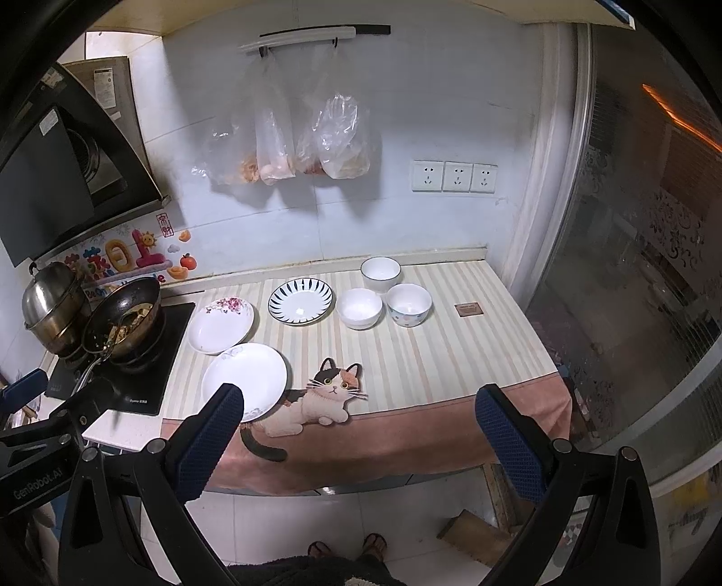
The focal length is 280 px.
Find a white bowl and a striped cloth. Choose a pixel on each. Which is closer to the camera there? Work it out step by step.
White bowl: pixel (359, 308), depth ≈ 74.2 cm
Striped cloth: pixel (442, 359), depth ≈ 62.5 cm
Depths: 62.5 < 74.2
Closer: striped cloth
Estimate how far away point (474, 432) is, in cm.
48.8
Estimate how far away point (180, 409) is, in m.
0.534
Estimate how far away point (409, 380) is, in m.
0.591
